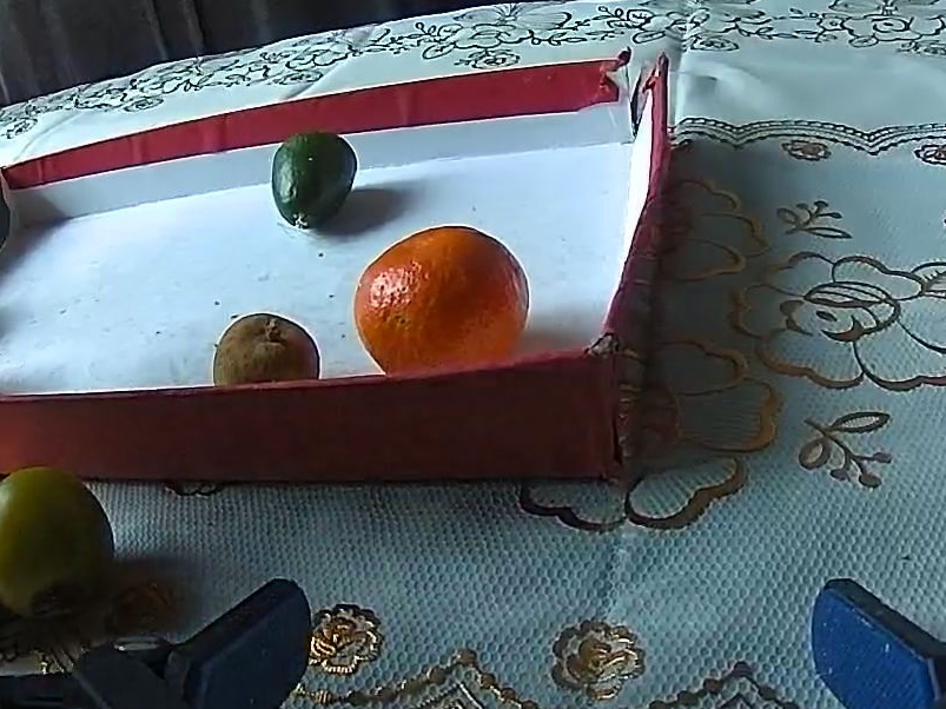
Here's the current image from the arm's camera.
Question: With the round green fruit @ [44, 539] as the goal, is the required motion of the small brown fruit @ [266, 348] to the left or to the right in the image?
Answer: left

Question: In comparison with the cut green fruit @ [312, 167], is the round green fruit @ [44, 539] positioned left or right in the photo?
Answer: left

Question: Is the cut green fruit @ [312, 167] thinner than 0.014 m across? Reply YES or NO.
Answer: NO.

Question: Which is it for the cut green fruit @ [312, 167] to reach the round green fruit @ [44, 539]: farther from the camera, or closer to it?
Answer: closer

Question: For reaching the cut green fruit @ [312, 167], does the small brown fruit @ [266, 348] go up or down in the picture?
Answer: up

